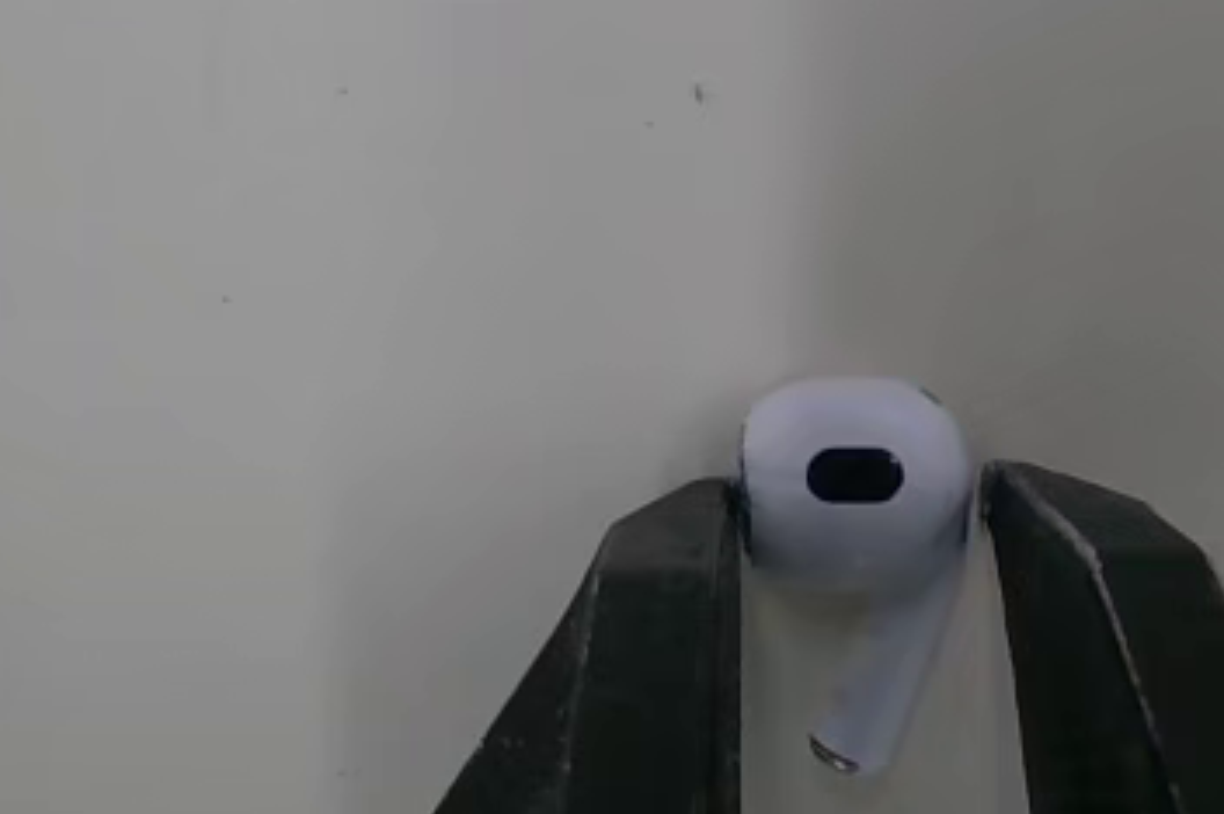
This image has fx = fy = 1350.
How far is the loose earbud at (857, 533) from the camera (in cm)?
10.3
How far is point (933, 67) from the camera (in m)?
0.094
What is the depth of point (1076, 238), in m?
0.097
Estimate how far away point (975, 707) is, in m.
0.102
